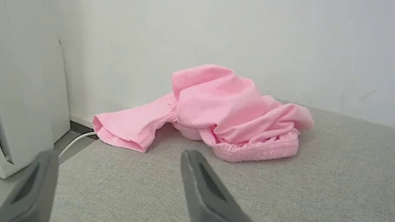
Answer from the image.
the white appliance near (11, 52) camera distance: 73 centimeters.
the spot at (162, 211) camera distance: 31 centimeters.
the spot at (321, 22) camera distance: 67 centimeters.
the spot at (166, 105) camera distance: 42 centimeters.
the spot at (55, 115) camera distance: 100 centimeters.
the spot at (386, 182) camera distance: 38 centimeters.
